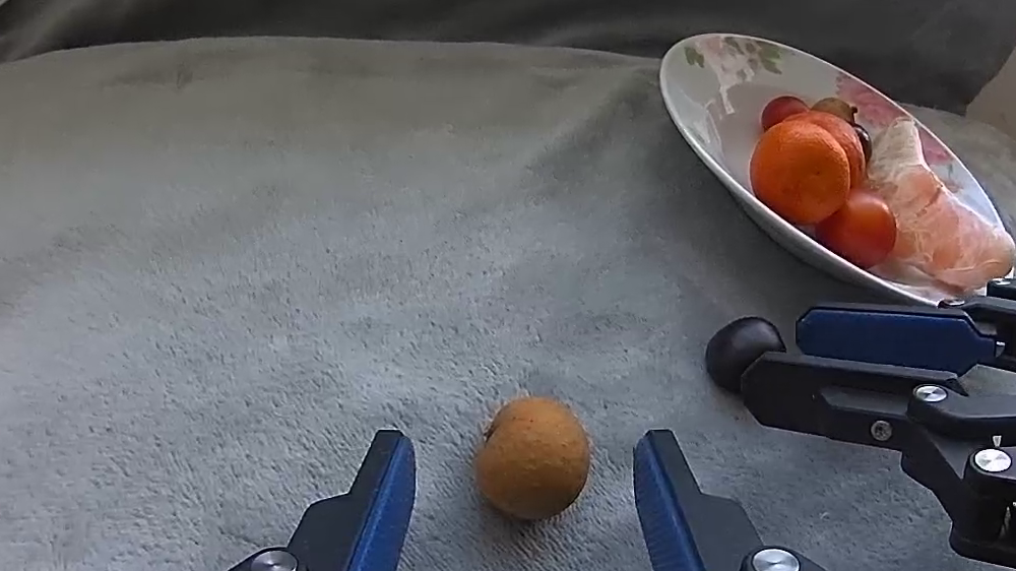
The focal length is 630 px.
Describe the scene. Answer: Two robot grippers with blue pads are working over a soft grey blanket. A round brown fruit sits between the jaws of the nearer gripper, while the other gripper is beside a dark round object. A floral-patterned dish at the upper right holds oranges and other fruit.
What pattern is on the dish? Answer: The white dish has a floral pattern with pink flowers and green leaves.
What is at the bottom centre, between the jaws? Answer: It is a small, round, tan-brown fruit.
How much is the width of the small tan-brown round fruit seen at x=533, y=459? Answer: Looks like 1.0 inches.
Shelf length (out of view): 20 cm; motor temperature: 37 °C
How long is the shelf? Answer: 20 cm
